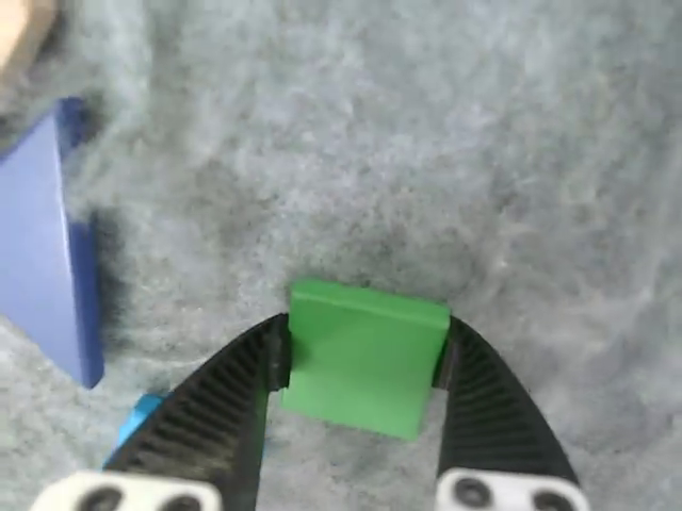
distance camera to point 102,383: 13.4 centimetres
point 591,432 to point 601,384 straight line: 1.7 centimetres
estimated depth of point 163,450: 8.1 centimetres
deeper object, point 591,432 vs point 611,76: point 591,432
closer one (point 658,190, point 601,384): point 658,190
point 193,279 range from camera: 12.0 centimetres
real distance point 193,279 to point 658,190: 11.1 centimetres
